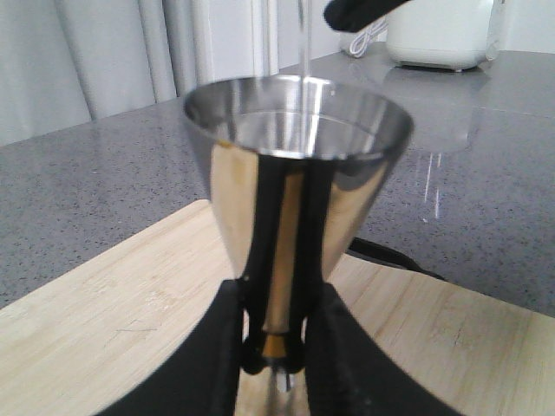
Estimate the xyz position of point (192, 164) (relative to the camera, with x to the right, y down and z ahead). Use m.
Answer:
(-0.091, -0.028, 0.455)

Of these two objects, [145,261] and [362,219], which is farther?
[145,261]

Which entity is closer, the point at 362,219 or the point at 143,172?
the point at 362,219

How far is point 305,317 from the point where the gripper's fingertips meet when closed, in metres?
0.02

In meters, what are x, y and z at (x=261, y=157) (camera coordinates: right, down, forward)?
(-0.003, -0.005, 0.068)

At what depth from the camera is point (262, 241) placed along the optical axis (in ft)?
0.27

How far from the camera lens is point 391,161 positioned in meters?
0.08

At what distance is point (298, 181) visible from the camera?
7.0 centimetres

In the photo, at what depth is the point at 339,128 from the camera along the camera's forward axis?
0.11 m

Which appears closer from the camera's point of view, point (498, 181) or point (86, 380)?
point (86, 380)

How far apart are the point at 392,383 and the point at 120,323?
7.26 inches

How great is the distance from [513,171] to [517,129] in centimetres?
14.3

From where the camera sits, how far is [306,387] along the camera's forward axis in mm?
69

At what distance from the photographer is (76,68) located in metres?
0.58

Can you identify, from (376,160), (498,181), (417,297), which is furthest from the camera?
(498,181)

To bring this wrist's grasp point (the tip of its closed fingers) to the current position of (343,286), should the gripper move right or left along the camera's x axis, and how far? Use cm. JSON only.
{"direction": "right", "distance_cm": 3.8}

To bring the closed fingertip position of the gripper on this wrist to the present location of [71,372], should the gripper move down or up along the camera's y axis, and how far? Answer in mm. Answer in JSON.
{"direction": "down", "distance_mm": 49}

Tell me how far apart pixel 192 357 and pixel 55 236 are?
0.980 feet

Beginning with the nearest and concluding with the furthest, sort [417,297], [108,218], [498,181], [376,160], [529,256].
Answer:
1. [376,160]
2. [417,297]
3. [529,256]
4. [108,218]
5. [498,181]

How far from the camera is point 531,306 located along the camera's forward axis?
255 mm

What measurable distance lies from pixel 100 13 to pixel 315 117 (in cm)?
57.5

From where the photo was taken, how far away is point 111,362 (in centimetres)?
19.9

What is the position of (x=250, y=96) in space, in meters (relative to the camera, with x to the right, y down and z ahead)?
(-0.007, -0.024, 0.111)

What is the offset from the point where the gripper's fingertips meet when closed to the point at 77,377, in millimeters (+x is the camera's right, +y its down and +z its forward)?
(-89, 50, 76)

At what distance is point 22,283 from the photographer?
10.98 inches

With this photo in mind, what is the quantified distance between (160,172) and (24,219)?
0.418 ft
